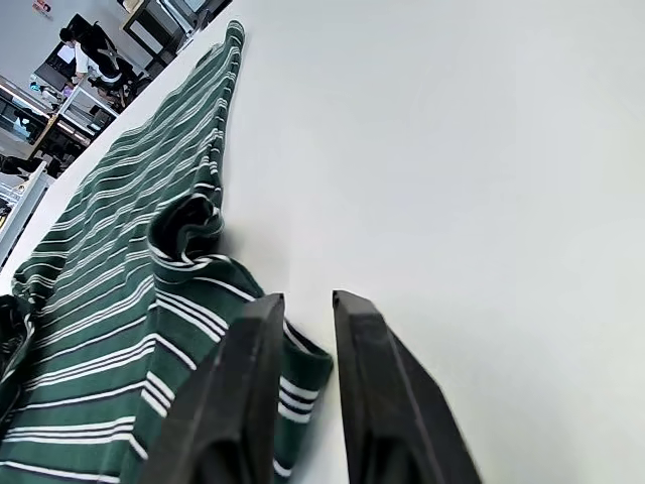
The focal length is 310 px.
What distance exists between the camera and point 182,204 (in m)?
0.182

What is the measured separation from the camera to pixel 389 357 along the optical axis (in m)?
0.066

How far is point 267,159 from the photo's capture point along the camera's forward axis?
226 millimetres

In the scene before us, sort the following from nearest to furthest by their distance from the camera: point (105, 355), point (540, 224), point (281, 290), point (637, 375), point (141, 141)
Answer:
point (637, 375)
point (540, 224)
point (281, 290)
point (105, 355)
point (141, 141)

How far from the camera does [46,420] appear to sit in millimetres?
226

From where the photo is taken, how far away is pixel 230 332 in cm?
7.4

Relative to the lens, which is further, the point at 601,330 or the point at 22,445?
the point at 22,445

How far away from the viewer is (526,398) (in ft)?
0.300

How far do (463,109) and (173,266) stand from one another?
0.161 meters

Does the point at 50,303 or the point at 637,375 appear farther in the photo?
the point at 50,303

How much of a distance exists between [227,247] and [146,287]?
0.220 ft

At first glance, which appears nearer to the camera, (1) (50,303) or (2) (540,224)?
(2) (540,224)

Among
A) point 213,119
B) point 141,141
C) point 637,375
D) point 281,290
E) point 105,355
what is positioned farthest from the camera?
point 141,141

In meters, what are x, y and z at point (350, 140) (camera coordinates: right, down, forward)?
(0.018, -0.072, 0.181)

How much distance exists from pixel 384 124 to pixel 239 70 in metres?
0.255

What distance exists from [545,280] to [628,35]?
0.108 meters

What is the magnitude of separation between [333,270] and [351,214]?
0.031m

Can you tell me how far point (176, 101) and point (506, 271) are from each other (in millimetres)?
443

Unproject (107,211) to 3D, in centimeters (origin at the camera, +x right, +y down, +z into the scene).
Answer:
(-25.6, -6.1, 37.0)

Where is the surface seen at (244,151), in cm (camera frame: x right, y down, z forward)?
(-6.3, -9.1, 25.4)

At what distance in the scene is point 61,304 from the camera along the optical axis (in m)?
0.323

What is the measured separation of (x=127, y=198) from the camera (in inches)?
13.65

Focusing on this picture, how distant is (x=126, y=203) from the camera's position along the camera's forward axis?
0.342 meters
